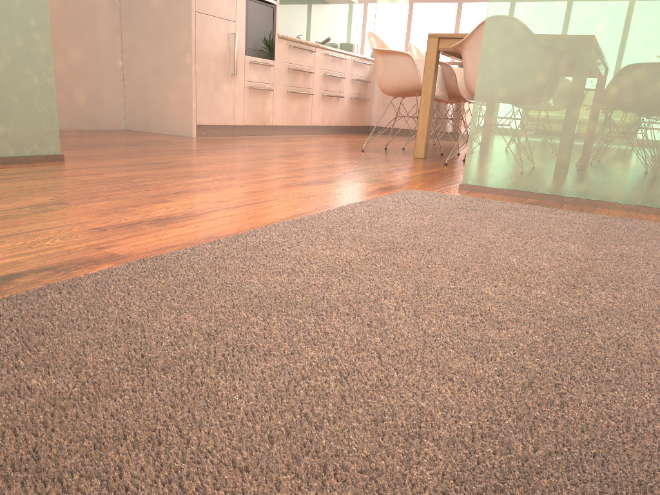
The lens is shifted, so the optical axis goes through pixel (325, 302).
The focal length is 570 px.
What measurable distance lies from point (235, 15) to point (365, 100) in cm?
280

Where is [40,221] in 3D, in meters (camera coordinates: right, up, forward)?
(-0.69, 0.20, 1.38)

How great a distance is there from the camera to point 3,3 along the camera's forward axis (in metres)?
2.16

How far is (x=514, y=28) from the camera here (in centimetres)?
226

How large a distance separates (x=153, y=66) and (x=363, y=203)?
11.2 feet

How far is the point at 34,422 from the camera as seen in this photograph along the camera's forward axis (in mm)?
525

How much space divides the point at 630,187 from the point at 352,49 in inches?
240

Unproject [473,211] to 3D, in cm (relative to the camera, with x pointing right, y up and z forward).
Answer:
(48, 29, 184)

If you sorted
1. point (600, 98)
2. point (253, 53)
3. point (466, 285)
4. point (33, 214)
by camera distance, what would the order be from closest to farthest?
point (466, 285) → point (33, 214) → point (600, 98) → point (253, 53)

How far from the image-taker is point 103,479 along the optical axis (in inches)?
18.0

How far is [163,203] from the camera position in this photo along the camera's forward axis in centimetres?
172

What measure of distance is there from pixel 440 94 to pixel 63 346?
4.19 m

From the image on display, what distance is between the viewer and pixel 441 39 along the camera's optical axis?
377 centimetres

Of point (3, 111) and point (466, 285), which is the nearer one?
point (466, 285)

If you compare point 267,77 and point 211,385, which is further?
point 267,77

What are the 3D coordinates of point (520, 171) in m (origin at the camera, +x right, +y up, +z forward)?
(0.82, 0.55, 2.39)

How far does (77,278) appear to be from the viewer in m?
0.91

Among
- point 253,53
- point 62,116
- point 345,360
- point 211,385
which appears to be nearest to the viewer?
point 211,385

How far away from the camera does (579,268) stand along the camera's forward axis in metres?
1.21

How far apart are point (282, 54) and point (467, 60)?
2378mm

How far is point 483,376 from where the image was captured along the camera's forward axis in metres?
0.67

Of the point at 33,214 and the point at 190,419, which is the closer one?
the point at 190,419

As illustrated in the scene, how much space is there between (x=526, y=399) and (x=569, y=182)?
6.38 ft
